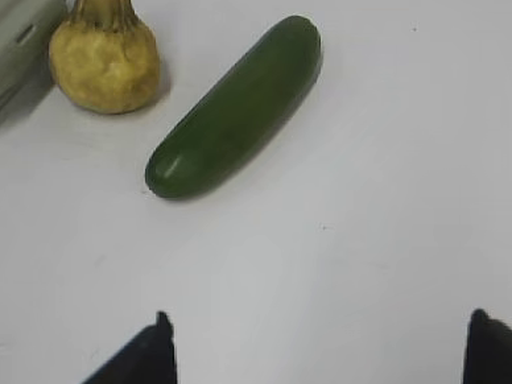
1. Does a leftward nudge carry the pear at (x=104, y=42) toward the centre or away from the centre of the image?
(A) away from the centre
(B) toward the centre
A
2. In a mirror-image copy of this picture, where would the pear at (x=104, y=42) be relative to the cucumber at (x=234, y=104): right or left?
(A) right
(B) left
A
